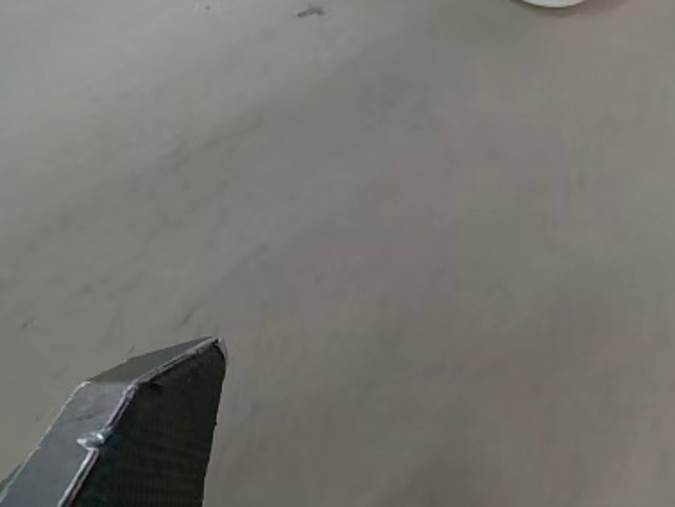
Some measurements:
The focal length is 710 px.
<question>Depth reading at the spot at (77, 162)?
A. 7.2 inches
B. 1.5 inches
C. 3.3 inches
D. 15.7 inches</question>
<answer>A. 7.2 inches</answer>
<question>At what distance from the camera does the spot at (521, 448) appear?
A. 43.4 inches
B. 5.4 inches
C. 21.6 inches
D. 10.8 inches</question>
<answer>B. 5.4 inches</answer>
<question>Is the spot at (24, 472) nearer than 4 inches to the camera or not?
A. Yes
B. No</question>
<answer>A. Yes</answer>
<question>Depth estimate for the spot at (212, 262), please.
A. 4.1 inches
B. 6.5 inches</question>
<answer>B. 6.5 inches</answer>
<question>Determine the distance from the spot at (24, 472) to the spot at (521, 448).
A. 3.8 inches
B. 11.2 inches
C. 7.8 inches
D. 5.5 inches</question>
<answer>A. 3.8 inches</answer>
